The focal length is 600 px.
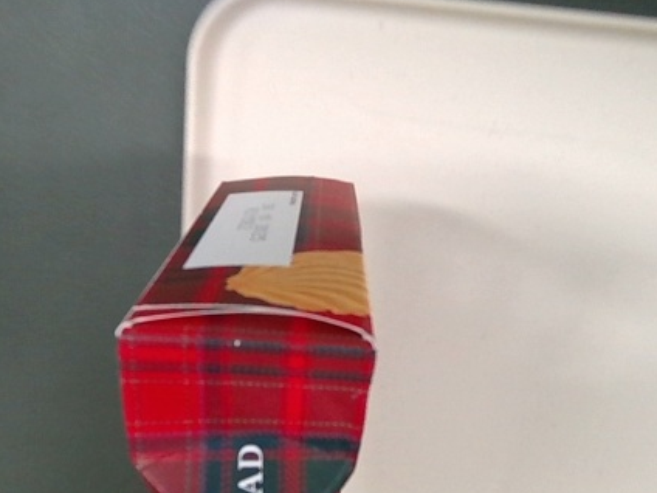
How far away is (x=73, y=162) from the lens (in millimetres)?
276

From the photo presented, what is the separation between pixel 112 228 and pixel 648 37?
25.0 cm

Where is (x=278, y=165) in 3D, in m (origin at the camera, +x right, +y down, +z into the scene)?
(-0.023, -0.036, 0.277)

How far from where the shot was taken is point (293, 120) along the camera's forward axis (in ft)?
0.89

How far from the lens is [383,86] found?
10.59 inches

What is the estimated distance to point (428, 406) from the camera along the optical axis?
0.31m

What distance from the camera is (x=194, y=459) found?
0.09 m

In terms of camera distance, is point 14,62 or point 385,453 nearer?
point 14,62

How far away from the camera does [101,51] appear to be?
0.26 metres

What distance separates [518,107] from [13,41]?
0.729 feet

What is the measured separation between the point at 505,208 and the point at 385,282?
6.5cm

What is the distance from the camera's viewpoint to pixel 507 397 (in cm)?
30.8

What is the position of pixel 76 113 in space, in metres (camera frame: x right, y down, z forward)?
(-0.113, -0.059, 0.270)

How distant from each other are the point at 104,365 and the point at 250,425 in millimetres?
236

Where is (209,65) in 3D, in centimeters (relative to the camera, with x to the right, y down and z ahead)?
(-5.1, -7.8, 26.5)

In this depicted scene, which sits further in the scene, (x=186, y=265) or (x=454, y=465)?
(x=454, y=465)

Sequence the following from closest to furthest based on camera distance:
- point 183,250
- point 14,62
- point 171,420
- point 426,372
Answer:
point 171,420
point 183,250
point 14,62
point 426,372

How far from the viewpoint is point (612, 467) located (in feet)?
1.05

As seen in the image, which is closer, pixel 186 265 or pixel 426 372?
pixel 186 265

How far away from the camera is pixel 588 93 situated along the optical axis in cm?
27.1

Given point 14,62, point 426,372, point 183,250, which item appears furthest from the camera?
point 426,372

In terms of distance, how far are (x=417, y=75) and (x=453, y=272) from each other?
0.09m

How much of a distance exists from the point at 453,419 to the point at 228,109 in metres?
0.19
